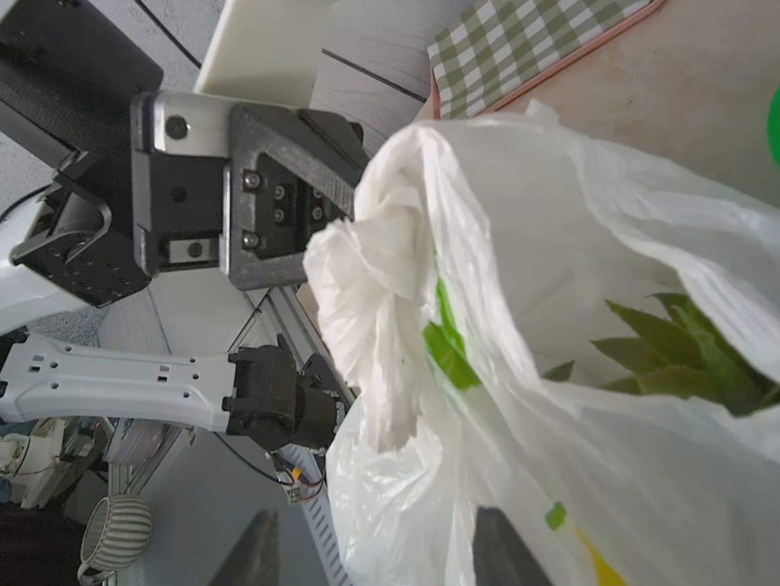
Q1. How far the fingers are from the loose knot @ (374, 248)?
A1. My estimate: 5.4 cm.

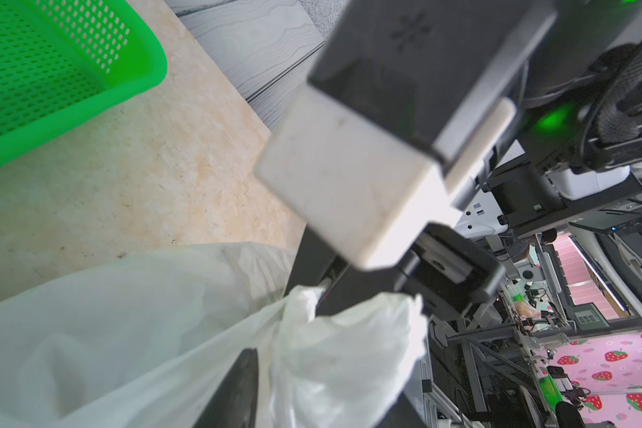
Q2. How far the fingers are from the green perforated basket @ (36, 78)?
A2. My estimate: 41.7 cm.

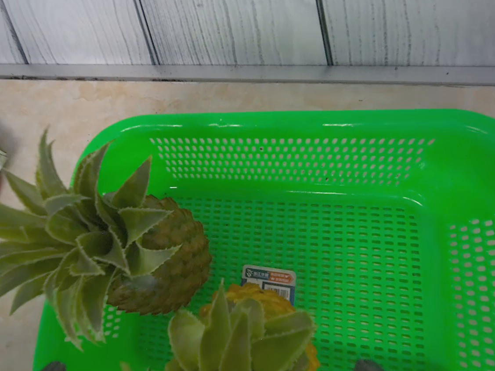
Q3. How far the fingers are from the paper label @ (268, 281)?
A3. My estimate: 21.7 cm.

